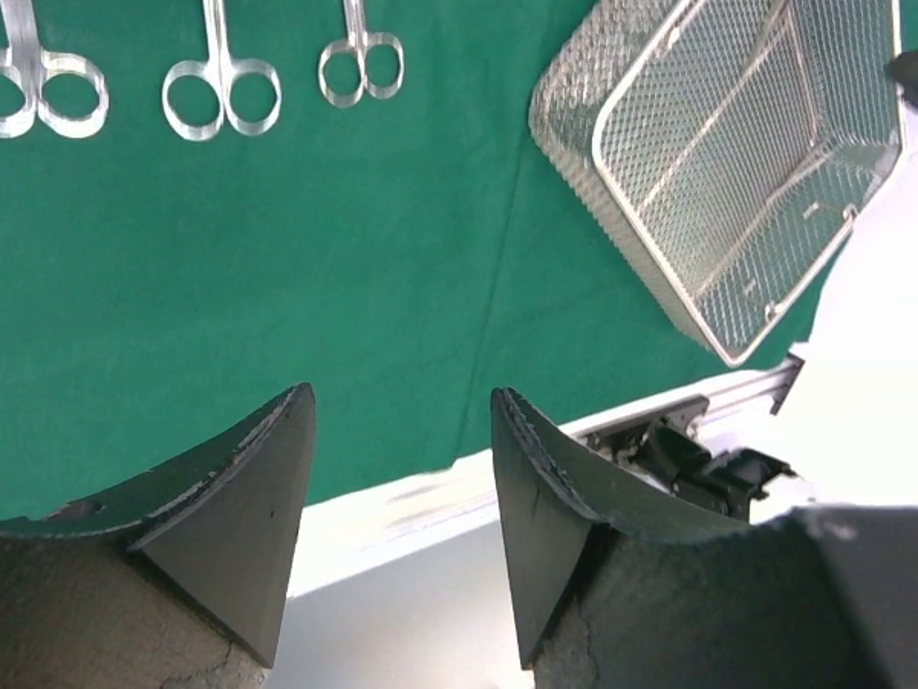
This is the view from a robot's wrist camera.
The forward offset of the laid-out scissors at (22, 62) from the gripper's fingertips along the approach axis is 14.5cm.
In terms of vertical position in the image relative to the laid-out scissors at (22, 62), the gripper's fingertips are further down.
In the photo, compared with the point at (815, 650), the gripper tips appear higher.
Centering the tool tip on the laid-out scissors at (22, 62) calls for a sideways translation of 15.5cm left.
